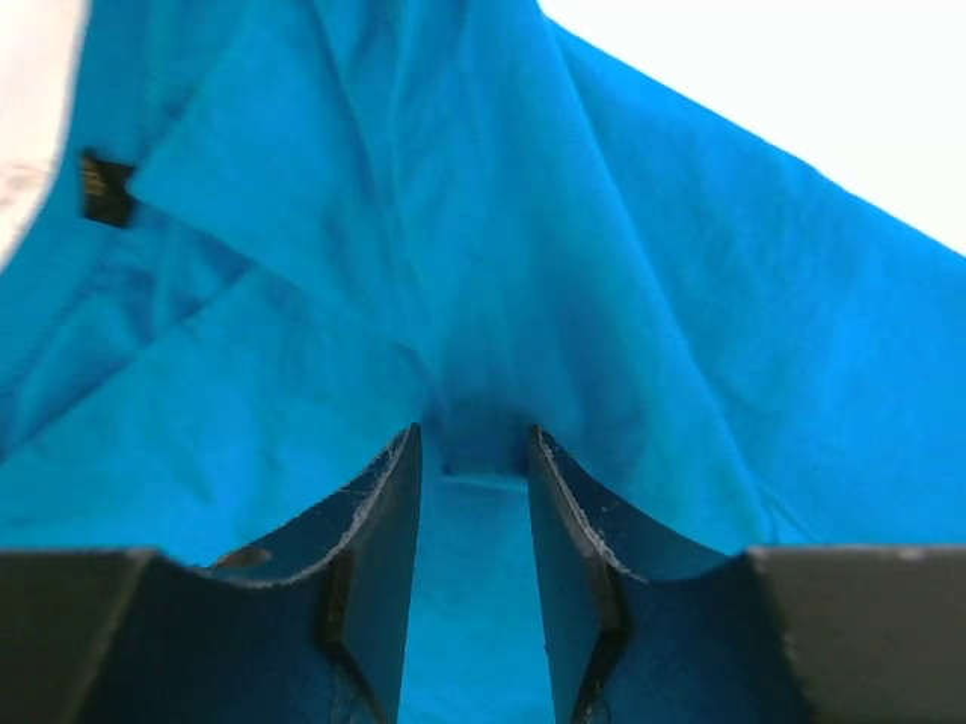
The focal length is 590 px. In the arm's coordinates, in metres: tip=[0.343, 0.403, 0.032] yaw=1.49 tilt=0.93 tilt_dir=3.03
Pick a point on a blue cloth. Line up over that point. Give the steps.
Blue cloth: at (424, 211)
Spot straight below the gripper: (471, 443)
Offset right in the image ≈ -0.012 m
Offset up in the image ≈ 0.060 m
Image right, in the arm's axes = (cos(yaw), sin(yaw)) = (cos(1.49), sin(1.49)) = (0.081, 0.997)
Image up, in the arm's axes = (-sin(yaw), cos(yaw)) = (-0.997, 0.081)
Move = offset right × image right + offset up × image up = -0.012 × (0.081, 0.997) + 0.060 × (-0.997, 0.081) = (-0.061, -0.007) m
New position = tip + move = (0.343, 0.403) + (-0.061, -0.007) = (0.282, 0.396) m
Length of the move = √((-0.061)² + (-0.007)²) = 0.061 m
Already lined up (within 0.02 m)? 0.061 ≥ 0.02, so no
